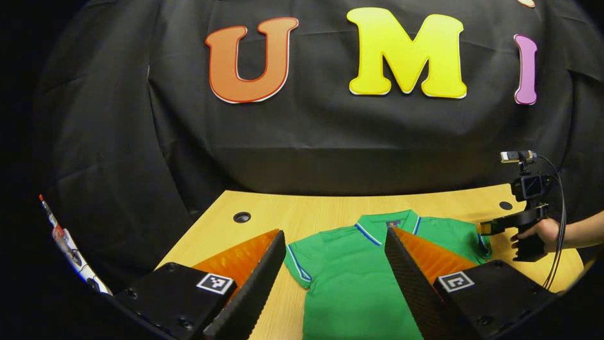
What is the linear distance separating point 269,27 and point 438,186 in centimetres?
77.0

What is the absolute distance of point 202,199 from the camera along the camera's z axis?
2.467 feet

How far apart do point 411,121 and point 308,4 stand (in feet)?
1.616

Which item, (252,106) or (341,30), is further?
(252,106)

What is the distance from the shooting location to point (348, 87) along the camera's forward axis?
477 millimetres

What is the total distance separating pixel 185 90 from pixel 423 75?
0.721m

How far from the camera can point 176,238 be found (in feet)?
2.227

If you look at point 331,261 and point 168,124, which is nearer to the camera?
point 331,261

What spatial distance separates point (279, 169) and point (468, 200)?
0.598m

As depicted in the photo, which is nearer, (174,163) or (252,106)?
(252,106)

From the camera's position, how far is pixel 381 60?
41.7cm

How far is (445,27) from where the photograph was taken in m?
0.310

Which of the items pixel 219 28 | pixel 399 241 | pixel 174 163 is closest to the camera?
pixel 399 241

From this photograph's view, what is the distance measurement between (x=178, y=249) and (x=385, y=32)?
82.6 cm

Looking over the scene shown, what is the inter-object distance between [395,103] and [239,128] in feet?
1.488

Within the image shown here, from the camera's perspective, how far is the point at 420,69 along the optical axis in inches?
15.50

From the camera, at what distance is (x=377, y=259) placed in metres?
0.353

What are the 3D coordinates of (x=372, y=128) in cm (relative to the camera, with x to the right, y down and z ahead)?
(18.3, -12.2, 50.0)

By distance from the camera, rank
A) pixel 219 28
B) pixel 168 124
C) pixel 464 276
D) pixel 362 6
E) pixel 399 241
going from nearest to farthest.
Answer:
pixel 464 276 → pixel 399 241 → pixel 362 6 → pixel 219 28 → pixel 168 124

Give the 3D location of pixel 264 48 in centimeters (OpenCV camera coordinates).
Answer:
(-12.4, -38.3, 48.3)

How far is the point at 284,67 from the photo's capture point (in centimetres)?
49.5

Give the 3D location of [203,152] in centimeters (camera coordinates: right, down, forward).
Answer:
(-34.3, -6.0, 65.1)

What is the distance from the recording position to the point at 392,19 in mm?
352
